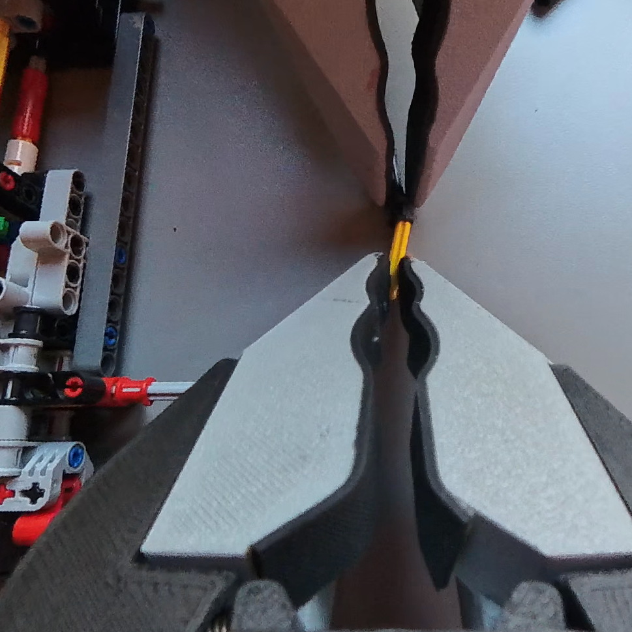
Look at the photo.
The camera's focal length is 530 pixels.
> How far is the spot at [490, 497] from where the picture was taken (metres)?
Around 0.068 metres.
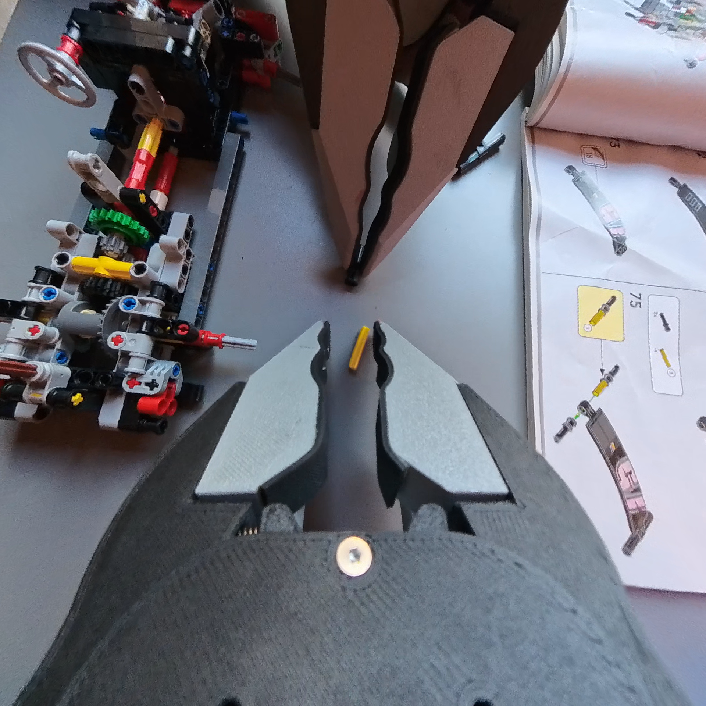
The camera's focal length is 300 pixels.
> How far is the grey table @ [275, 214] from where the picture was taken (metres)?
Around 0.170 metres.
